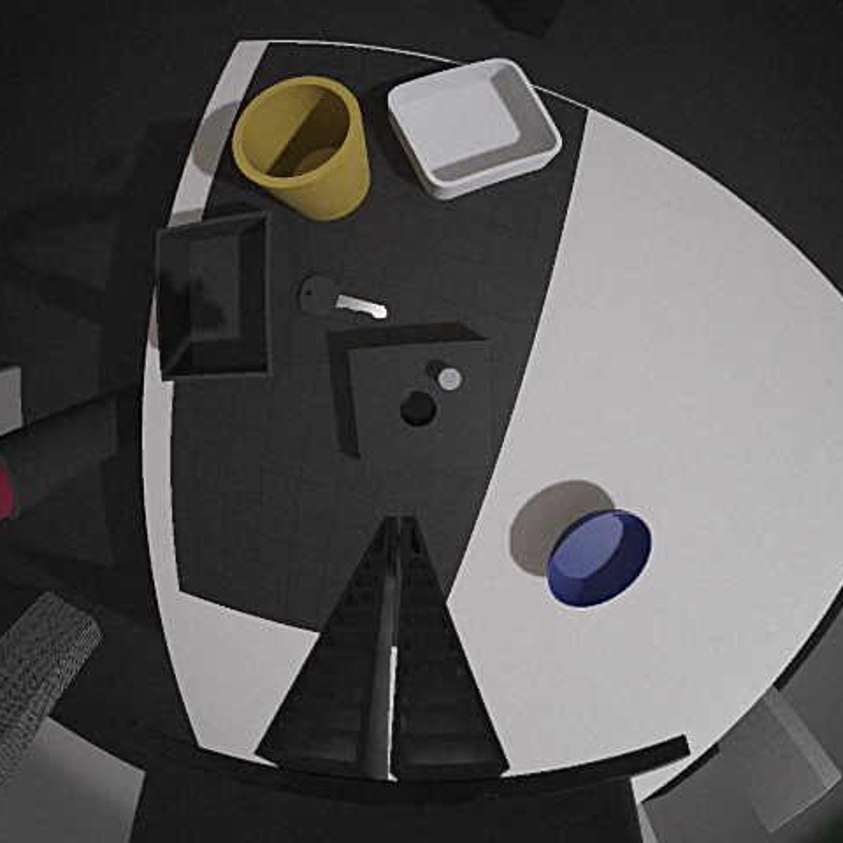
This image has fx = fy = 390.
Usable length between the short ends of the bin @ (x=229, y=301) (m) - 0.087 m
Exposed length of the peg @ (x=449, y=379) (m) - 0.009 m
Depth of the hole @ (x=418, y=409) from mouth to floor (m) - 0.018 m
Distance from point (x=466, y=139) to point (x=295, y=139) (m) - 0.106 m
